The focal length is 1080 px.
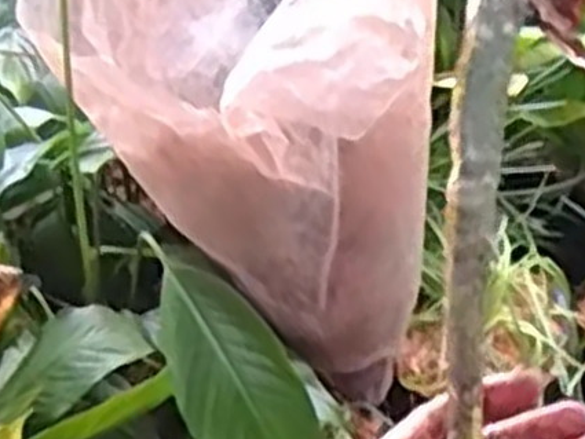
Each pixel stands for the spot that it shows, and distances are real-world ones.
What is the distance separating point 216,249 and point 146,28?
0.166 metres

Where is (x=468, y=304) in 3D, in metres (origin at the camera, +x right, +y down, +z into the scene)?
(0.059, 0.029, 0.368)

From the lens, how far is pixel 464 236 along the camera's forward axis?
1.206 ft

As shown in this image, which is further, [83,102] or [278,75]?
[83,102]

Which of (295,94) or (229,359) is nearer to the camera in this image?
(295,94)

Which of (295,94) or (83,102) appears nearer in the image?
(295,94)

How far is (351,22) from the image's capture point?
0.568m

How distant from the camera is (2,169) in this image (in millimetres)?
762

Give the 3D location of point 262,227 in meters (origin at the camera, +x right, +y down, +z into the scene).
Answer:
(-0.019, 0.005, 0.687)

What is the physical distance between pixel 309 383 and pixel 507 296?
25.0 centimetres

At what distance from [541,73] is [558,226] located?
5.46 inches

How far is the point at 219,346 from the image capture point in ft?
2.065

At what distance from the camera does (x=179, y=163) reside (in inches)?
27.11

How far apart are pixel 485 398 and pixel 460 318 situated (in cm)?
2.7

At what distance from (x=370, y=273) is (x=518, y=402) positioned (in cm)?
37.1

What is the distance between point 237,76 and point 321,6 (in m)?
0.060

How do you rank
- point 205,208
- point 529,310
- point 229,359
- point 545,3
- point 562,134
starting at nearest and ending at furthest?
point 545,3 < point 229,359 < point 205,208 < point 529,310 < point 562,134

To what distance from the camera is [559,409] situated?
36.5 cm

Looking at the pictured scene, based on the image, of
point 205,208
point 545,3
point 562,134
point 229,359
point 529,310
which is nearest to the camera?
point 545,3

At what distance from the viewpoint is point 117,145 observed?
2.277ft

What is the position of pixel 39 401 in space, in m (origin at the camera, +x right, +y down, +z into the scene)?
(-0.158, 0.113, 0.681)

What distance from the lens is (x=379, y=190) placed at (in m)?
0.709

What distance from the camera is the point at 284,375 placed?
0.643 m
